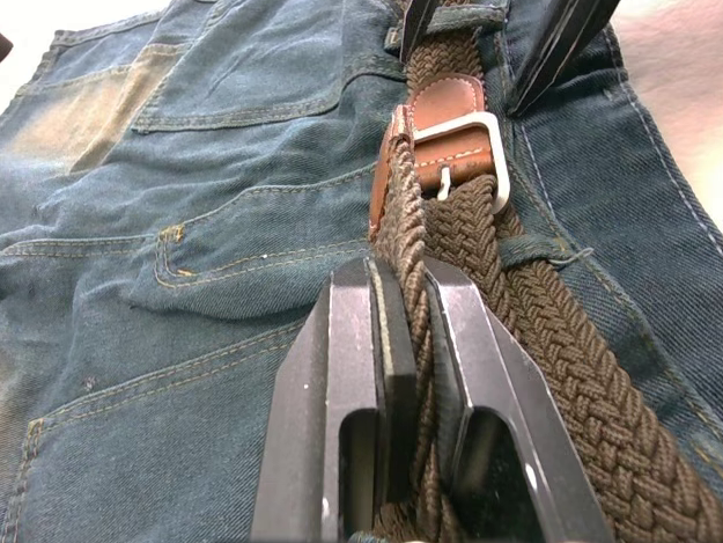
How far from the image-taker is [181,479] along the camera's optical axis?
18.2 cm

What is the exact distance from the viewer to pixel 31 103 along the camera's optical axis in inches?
16.90

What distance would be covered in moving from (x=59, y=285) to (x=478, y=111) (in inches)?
9.58

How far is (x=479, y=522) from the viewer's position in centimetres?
6.1

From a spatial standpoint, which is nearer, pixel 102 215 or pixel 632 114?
pixel 632 114

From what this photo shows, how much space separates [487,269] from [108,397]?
191mm

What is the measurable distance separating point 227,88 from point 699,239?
0.273 metres

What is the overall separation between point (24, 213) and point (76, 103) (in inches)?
5.28

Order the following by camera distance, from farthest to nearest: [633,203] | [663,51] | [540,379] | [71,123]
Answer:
[71,123], [663,51], [633,203], [540,379]

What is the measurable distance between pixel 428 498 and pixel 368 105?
196 mm

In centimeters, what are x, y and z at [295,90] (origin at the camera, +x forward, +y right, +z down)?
(26.8, -4.0, -10.8)

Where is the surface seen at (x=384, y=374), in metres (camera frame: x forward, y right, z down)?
(0.061, 0.003, 0.014)

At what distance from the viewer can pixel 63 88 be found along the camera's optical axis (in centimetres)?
41.7

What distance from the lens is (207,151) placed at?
0.869 feet

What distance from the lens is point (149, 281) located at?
0.736 ft

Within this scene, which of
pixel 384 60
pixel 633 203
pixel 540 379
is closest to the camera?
pixel 540 379

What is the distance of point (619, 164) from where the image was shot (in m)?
0.160

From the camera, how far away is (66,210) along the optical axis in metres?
0.273

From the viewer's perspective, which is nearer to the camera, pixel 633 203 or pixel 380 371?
pixel 380 371

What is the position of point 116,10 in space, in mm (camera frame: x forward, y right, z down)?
(478, -264, -280)

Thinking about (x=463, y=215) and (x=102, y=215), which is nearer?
(x=463, y=215)

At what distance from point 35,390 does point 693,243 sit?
293 mm

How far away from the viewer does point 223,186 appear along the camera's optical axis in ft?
0.777
